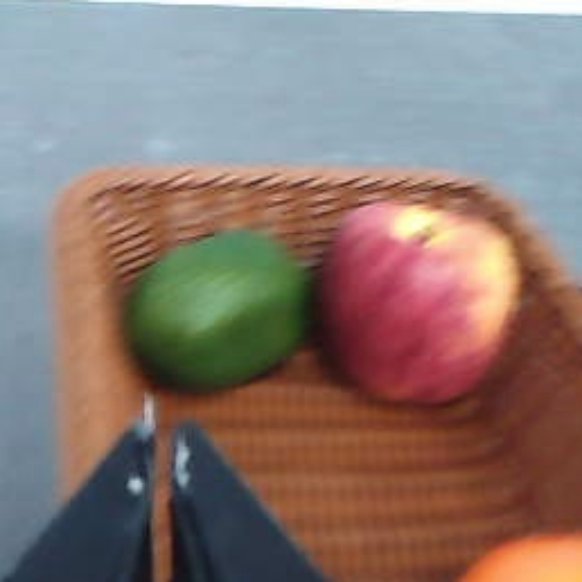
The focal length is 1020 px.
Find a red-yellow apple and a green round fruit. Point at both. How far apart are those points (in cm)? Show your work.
Red-yellow apple: at (420, 280), depth ≈ 36.2 cm
Green round fruit: at (219, 307), depth ≈ 36.7 cm
Gap in the image plane ≈ 7.1 cm
Depth gap = 36.7 − 36.2 = 0.5 cm
Distance = √(gap in the image plane² + depth gap²) = √(7.1² + 0.5²) = 7.1 cm
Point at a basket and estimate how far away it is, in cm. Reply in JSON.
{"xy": [395, 492], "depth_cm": 36.5}
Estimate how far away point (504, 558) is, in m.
0.282
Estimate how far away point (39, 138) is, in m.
0.572
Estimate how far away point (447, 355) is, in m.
0.367
